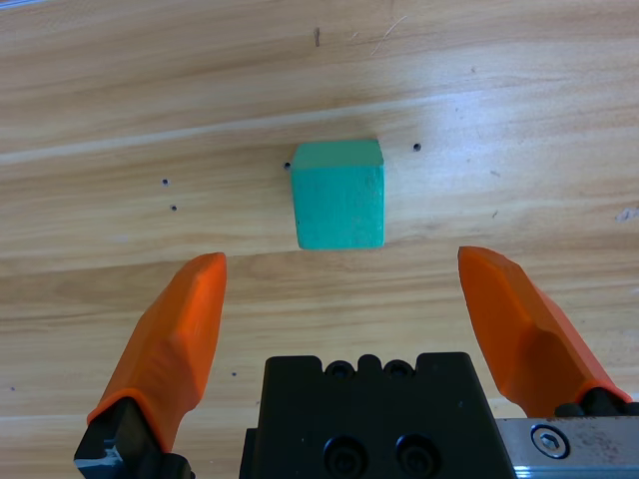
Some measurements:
What distance is the teal-green cube @ column 339, row 195 from the camera at? I need it in mm.
169
Guess how far the spot at pixel column 517, row 197 is from the lens. I need it in mm.
208
From this vantage point, how far off is the spot at pixel column 21, row 341? I need it in mm.
291
How far are the teal-green cube @ column 339, row 195 and the spot at pixel column 614, row 213 from each other? I need it in mm.
155
